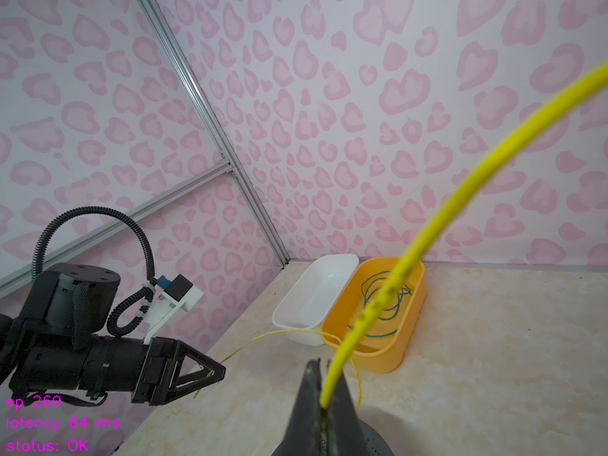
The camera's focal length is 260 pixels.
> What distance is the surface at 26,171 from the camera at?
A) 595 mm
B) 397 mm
A
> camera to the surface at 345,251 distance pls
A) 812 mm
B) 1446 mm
A
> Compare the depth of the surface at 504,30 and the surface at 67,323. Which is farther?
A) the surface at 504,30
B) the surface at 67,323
A
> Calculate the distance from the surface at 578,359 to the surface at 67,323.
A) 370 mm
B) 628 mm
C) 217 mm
B
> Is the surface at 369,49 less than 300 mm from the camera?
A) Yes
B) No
B
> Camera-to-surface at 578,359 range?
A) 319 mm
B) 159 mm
A
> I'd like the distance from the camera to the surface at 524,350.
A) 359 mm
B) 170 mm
A
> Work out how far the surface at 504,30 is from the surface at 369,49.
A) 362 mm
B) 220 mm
B
